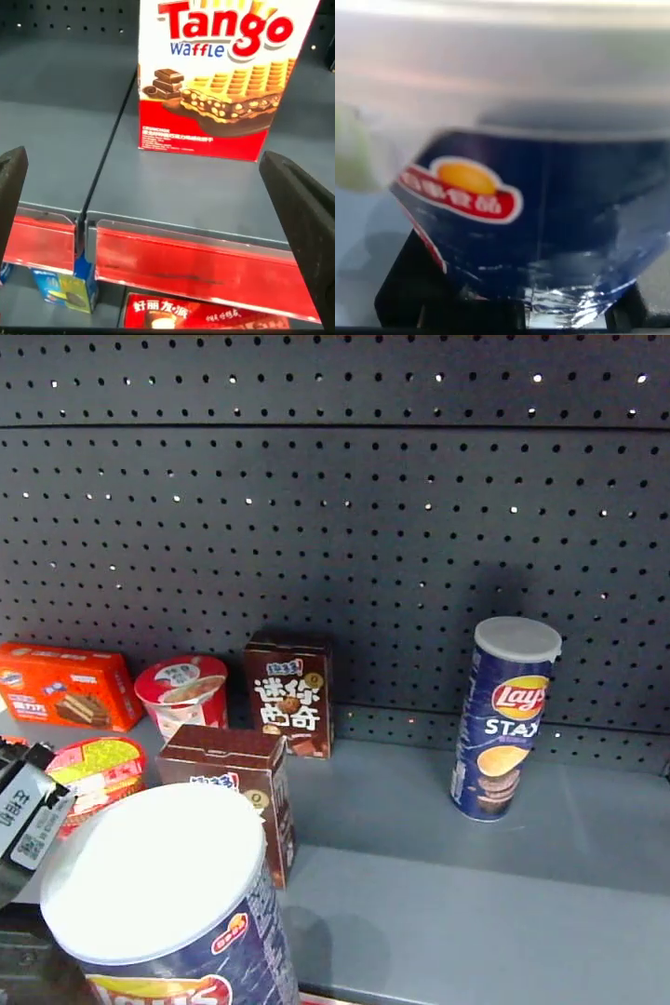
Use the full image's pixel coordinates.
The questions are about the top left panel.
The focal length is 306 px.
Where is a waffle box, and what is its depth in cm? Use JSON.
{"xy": [213, 79], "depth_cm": 20.7}
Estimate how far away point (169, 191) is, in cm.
23.0
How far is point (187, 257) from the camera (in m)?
0.199
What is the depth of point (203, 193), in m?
0.228
